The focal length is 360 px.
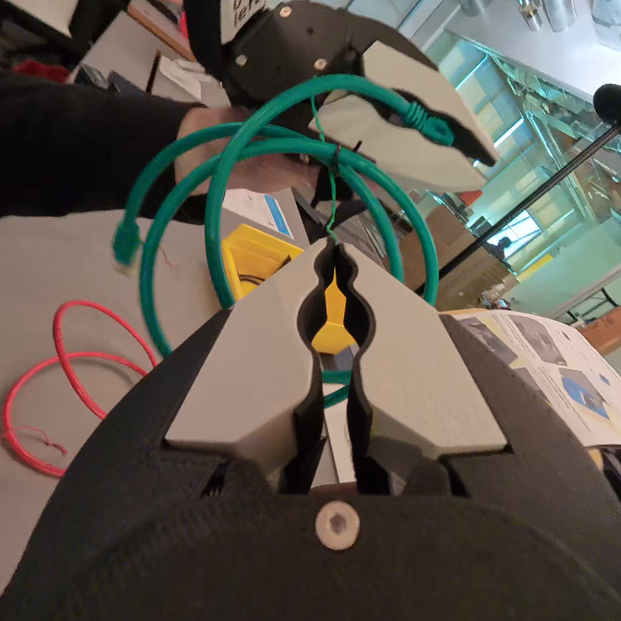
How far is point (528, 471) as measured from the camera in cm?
6.0

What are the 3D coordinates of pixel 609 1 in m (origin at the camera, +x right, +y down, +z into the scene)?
(2.268, -2.352, 2.348)

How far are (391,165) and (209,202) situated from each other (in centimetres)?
8.9

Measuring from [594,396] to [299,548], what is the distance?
69.9 cm

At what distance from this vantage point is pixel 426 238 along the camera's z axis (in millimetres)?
167

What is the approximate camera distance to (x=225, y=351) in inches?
3.37

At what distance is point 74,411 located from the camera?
40.5cm

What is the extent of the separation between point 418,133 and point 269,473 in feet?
0.530

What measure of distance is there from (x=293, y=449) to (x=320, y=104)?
0.560 feet

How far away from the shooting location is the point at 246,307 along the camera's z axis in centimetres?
9.8

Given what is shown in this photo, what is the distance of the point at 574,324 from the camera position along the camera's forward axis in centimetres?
357.4

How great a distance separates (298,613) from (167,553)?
1.8 cm

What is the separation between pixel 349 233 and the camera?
157.17 inches

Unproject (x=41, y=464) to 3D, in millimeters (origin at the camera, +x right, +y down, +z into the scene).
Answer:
(-241, 135, 356)

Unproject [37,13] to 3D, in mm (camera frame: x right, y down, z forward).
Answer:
(-337, -371, 437)

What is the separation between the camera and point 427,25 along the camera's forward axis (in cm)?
443.9

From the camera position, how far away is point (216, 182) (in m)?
0.133
